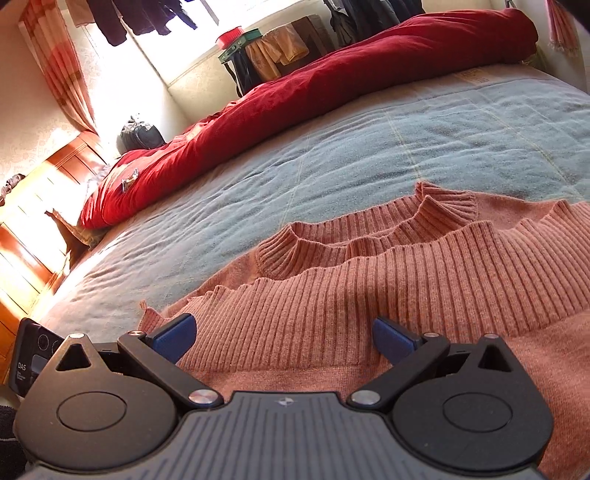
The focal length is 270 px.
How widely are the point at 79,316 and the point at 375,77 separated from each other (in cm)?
85.8

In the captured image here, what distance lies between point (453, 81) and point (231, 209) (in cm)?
51.6

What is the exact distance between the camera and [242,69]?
150.7 centimetres

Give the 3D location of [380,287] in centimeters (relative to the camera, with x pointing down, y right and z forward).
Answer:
(2.0, 5.6, 15.5)

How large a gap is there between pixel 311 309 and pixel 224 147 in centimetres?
61.2

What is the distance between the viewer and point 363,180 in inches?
11.37

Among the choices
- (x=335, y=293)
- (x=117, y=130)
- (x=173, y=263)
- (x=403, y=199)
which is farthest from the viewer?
(x=117, y=130)

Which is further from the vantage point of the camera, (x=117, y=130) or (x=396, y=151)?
(x=117, y=130)

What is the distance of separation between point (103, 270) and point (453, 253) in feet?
2.487

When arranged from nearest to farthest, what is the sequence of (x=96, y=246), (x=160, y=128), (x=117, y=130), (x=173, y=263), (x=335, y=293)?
(x=335, y=293) → (x=173, y=263) → (x=96, y=246) → (x=117, y=130) → (x=160, y=128)

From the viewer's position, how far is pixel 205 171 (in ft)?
2.383

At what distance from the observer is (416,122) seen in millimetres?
336

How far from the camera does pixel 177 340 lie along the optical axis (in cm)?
11.1

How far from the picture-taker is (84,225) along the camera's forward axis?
1.019 meters

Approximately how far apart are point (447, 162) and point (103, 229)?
125.1 centimetres

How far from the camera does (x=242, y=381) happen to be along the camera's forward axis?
154 millimetres

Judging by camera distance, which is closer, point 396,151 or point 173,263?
point 396,151

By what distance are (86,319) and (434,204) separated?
2.024 ft

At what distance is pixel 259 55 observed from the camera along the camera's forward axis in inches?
55.24

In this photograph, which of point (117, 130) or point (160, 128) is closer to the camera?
point (117, 130)

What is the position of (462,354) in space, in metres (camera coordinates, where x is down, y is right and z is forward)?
(0.034, 0.060, 0.075)

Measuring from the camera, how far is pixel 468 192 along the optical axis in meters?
0.179

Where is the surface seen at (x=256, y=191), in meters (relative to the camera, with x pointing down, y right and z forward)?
(-0.099, -0.046, 0.429)
